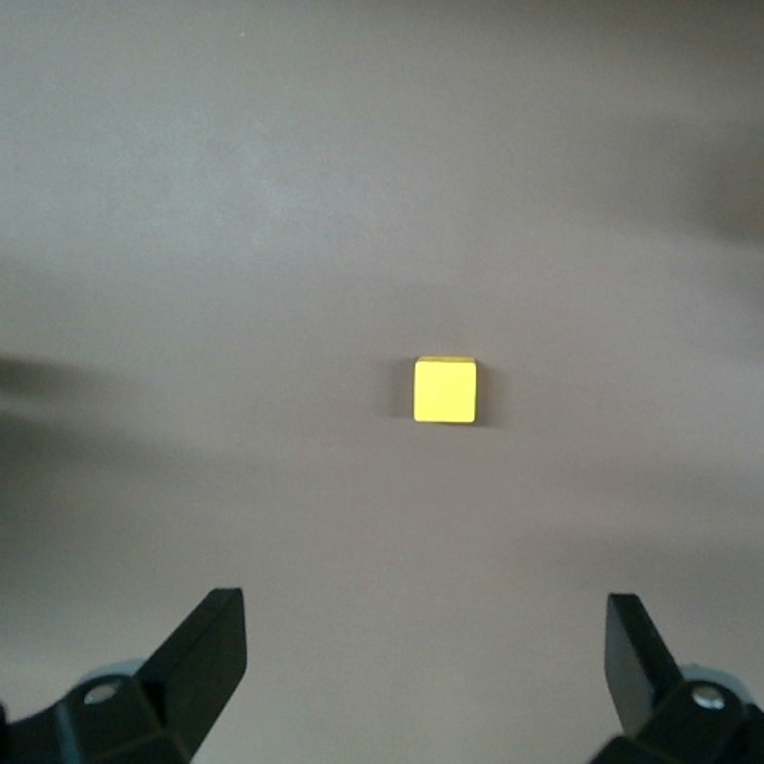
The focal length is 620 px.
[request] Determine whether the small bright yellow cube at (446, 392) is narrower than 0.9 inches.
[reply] no
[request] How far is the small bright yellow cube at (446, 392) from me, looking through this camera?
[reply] 49.6 centimetres
